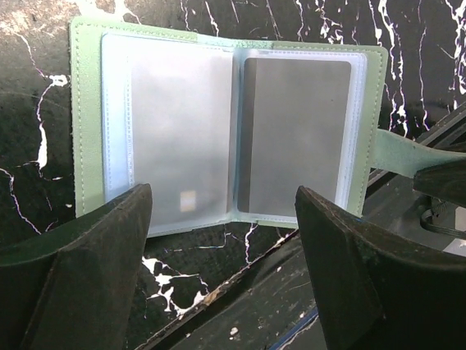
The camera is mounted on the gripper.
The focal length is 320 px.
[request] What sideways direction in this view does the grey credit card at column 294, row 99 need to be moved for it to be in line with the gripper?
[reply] left
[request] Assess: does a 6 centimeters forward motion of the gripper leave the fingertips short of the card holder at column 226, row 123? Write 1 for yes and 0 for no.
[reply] 0
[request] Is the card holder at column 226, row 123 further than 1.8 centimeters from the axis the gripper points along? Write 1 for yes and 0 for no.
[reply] 0
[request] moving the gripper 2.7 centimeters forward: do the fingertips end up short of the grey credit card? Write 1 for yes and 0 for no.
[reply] 1
